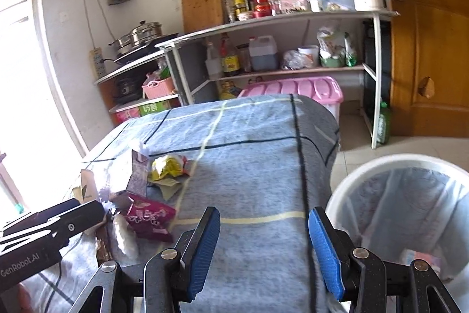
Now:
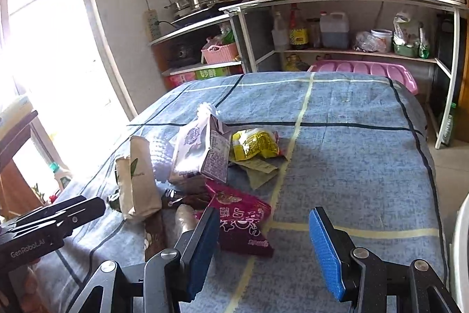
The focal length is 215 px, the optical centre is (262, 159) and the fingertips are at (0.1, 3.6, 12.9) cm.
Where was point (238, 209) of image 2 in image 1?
[147, 211]
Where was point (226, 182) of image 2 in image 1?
[146, 196]
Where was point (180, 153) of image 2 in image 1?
[115, 179]
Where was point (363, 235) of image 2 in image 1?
[238, 222]
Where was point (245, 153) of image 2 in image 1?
[159, 175]
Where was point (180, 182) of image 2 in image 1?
[116, 200]
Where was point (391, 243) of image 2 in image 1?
[260, 226]
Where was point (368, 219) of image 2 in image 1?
[241, 210]
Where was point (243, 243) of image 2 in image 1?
[151, 233]
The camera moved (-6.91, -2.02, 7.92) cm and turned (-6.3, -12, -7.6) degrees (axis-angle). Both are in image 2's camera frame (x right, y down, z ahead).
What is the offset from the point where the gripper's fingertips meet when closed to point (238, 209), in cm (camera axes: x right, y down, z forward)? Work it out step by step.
Match in image 1: (147, 211)
Lens distortion: too large to triangulate
Depth by eye ≈ 16.3 cm
Right of the camera = (x − centre x) × depth ÷ focal length = (238 − 262) × 16.3 ÷ 215 = -1.8 cm
Down from the camera = (y − centre y) × depth ÷ focal length = (209 − 159) × 16.3 ÷ 215 = 3.8 cm
From the fingertips = (right, down, depth) − fingertips = (-1.8, 3.8, 16.3) − (0.1, 3.6, 12.9) = (-1.9, 0.2, 3.4) cm
Would closing now pinch that exact spot? no
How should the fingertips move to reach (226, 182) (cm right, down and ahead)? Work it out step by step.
Match in image 1: (146, 196)
Lens distortion: too large to triangulate
Depth by eye ≈ 21.3 cm
Right of the camera = (x − centre x) × depth ÷ focal length = (226 − 262) × 21.3 ÷ 215 = -3.6 cm
Down from the camera = (y − centre y) × depth ÷ focal length = (182 − 159) × 21.3 ÷ 215 = 2.3 cm
From the fingertips = (right, down, depth) − fingertips = (-3.6, 2.3, 21.3) − (0.1, 3.6, 12.9) = (-3.7, -1.3, 8.4) cm
Would closing now pinch that exact spot? no
